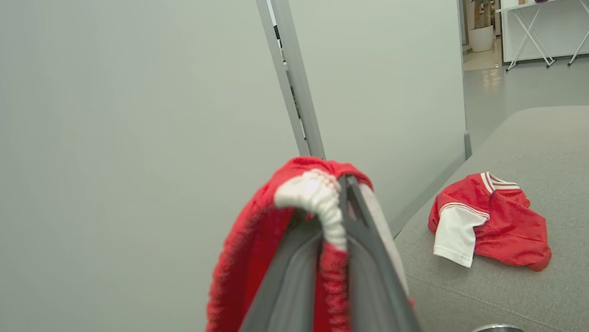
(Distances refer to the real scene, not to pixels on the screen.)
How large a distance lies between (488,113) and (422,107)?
6.034 feet

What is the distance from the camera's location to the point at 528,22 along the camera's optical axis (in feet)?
10.68

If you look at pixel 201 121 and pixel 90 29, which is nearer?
pixel 90 29

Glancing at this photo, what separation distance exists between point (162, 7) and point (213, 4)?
0.325 feet

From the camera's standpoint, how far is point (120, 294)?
21.64 inches

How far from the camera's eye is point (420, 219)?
0.71 metres

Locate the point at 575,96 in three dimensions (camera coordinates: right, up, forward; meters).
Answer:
(2.302, 0.572, 2.257)

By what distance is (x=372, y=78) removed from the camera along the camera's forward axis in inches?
37.22

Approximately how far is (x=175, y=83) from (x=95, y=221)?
0.27m

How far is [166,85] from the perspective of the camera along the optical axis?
0.56 meters

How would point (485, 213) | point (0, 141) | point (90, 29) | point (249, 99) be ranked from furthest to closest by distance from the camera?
point (249, 99) > point (485, 213) > point (90, 29) > point (0, 141)

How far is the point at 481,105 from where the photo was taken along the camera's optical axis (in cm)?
276.7

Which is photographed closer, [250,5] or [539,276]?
[539,276]

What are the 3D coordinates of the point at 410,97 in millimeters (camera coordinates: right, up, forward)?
(431, 256, 1102)

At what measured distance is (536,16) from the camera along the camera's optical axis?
312.7cm

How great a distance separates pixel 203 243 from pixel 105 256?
172 mm

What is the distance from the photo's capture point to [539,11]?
311.6cm

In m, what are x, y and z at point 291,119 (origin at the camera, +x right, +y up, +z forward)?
(-0.005, 0.116, 0.762)

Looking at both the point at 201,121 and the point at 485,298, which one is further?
the point at 201,121

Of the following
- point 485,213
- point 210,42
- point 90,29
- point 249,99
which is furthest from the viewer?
point 249,99

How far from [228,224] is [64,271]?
284 mm

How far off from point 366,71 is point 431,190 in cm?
65.7

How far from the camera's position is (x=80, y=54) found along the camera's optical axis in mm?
469
